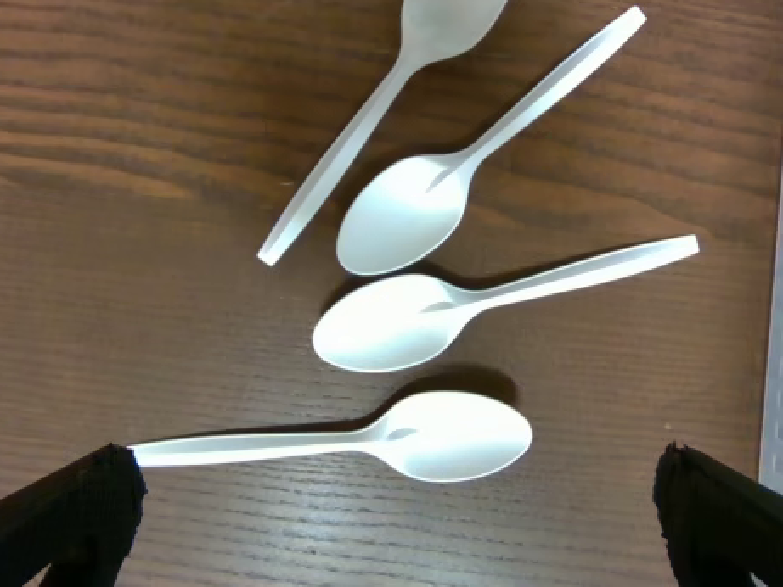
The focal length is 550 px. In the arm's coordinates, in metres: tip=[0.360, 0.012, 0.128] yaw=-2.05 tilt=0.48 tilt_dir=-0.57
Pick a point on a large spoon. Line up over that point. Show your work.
Large spoon: at (447, 436)
Where the gripper would land: (375, 372)
Offset right in the picture: about 0.029 m
Offset up in the picture: about -0.026 m
Picture right, in the arm's axes = (cos(yaw), sin(yaw)) = (cos(-2.05), sin(-2.05)) = (-0.461, -0.887)
Picture up, in the arm's axes = (-sin(yaw), cos(yaw)) = (0.887, -0.461)
Move = offset right * picture right + offset up * picture up = 0.029 * (-0.461, -0.887) + (-0.026) * (0.887, -0.461) = (-0.036, -0.014) m
Target = tip + move = (0.360, 0.012) + (-0.036, -0.014) = (0.324, -0.002) m
Length of the move = sqrt((-0.036)^2 + (-0.014)^2) = 0.039 m
Already lined up (within 0.02 m)? 0.039 >= 0.02, so no
